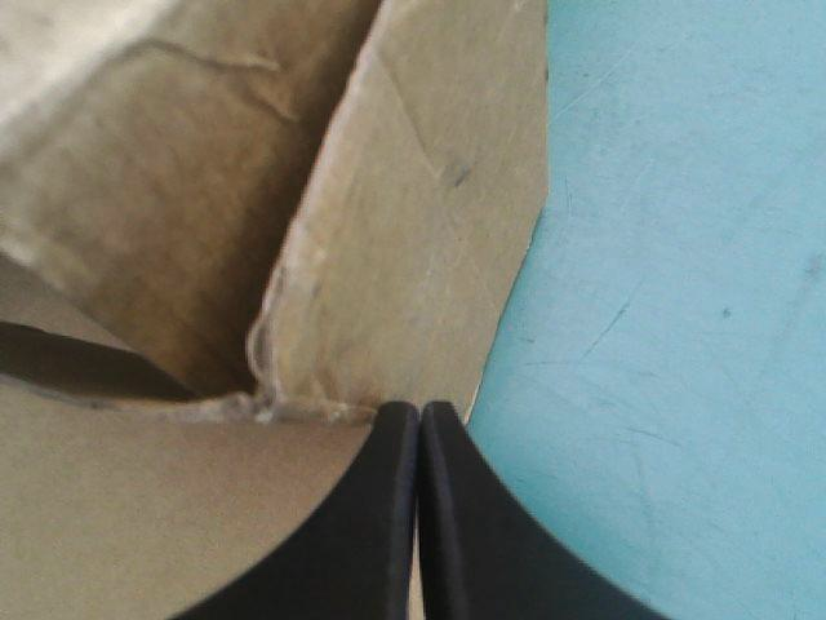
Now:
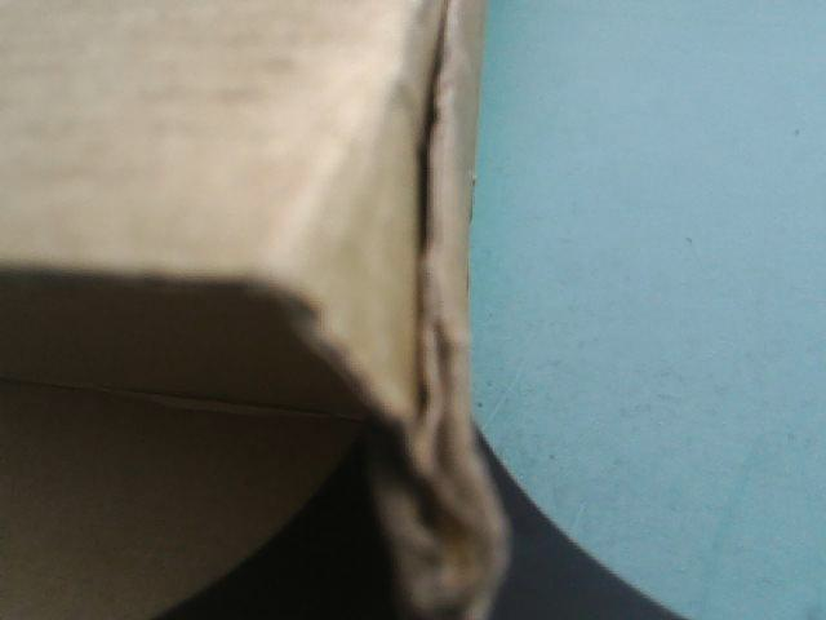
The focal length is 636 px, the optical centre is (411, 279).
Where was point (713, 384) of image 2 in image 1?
[797, 83]
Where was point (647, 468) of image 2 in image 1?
[714, 140]
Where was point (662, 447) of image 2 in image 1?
[733, 127]
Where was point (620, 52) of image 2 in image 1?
out of view
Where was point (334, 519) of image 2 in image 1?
on the gripper
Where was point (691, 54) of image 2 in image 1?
out of view
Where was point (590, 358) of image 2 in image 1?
[692, 47]
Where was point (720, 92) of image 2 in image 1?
out of view
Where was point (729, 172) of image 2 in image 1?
out of view
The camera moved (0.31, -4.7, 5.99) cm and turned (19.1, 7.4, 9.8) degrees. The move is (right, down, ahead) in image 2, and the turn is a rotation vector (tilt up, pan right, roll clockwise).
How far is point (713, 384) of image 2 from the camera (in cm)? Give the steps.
In image 1: (797, 83)
Lens distortion: small
Without the rotation = (797, 83) rotated by (-19.1, -7.4, -9.8) degrees = (658, 257)
Disparity in y = 257 - 384 = -127 px
Pixels from centre = 257 - 279 = -22 px
Depth = (focal length * move down - pixels from centre * move ahead) / disparity = (636 * (-4.7) - (-22) * 5.99) / (-127) = (-2989.2 - (-131.78)) / (-127) = -2857.42 / (-127) = 22.5 cm
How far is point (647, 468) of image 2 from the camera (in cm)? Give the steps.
In image 1: (714, 140)
Lens distortion: small
Without the rotation = (714, 140) rotated by (-19.1, -7.4, -9.8) degrees = (604, 316)
Disparity in y = 316 - 468 = -152 px
Pixels from centre = 316 - 279 = 37 px
Depth = (focal length * move down - pixels from centre * move ahead) / disparity = (636 * (-4.7) - 37 * 5.99) / (-152) = (-2989.2 - 221.63) / (-152) = -3210.83 / (-152) = 21.1 cm
